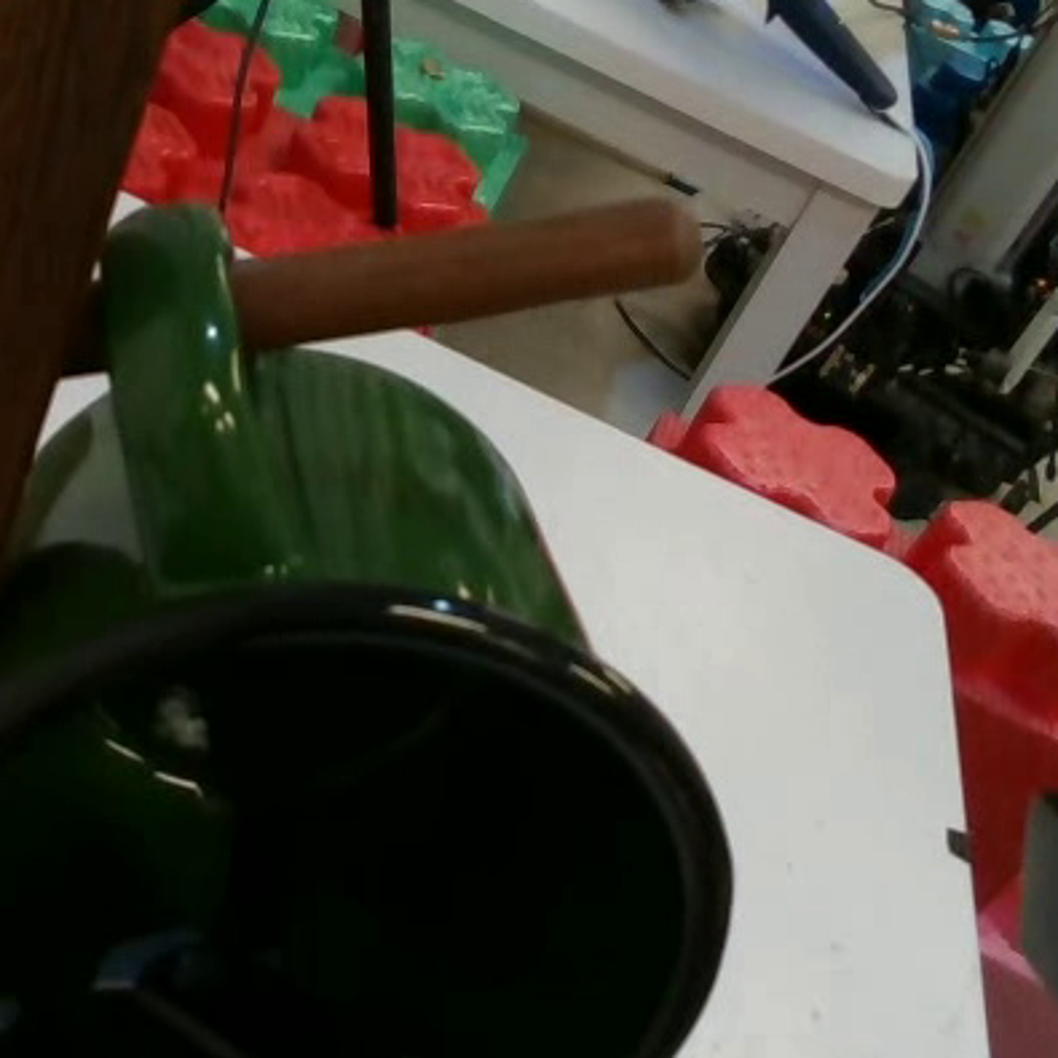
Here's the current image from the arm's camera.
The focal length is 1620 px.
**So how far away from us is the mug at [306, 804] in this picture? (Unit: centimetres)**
About 24.3 centimetres.

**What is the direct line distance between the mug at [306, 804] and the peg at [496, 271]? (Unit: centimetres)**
My estimate is 11.0 centimetres.

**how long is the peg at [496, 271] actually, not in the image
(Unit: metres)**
0.045 metres, roughly.

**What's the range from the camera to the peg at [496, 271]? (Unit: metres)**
About 0.158 metres.

